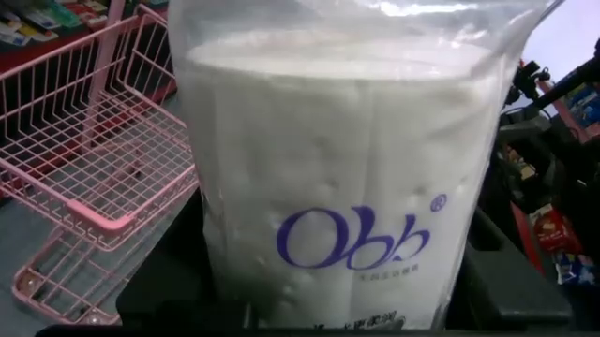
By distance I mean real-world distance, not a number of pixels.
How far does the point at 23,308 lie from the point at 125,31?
0.785m

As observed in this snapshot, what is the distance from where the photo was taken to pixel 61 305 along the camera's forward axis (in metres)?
0.882

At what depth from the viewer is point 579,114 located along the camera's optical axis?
149.3cm

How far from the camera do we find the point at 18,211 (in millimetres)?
1000

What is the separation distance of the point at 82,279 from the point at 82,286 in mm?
22

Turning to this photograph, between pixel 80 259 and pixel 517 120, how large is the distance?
4.645 feet

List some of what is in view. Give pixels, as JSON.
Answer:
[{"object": "pink cart", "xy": [94, 112]}]

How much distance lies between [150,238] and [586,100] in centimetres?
209.1

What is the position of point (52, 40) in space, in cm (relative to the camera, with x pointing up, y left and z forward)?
(35.7, 66.3, 85.4)

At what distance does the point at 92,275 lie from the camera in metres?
0.963

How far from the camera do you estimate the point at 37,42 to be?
827mm

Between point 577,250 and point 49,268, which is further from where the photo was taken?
point 577,250

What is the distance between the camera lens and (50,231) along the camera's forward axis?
3.315 ft

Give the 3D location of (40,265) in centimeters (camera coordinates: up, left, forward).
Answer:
(-27.8, 73.5, 90.7)

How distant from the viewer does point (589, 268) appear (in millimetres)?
1155

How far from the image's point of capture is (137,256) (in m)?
1.057

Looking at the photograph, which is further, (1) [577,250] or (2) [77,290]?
(1) [577,250]
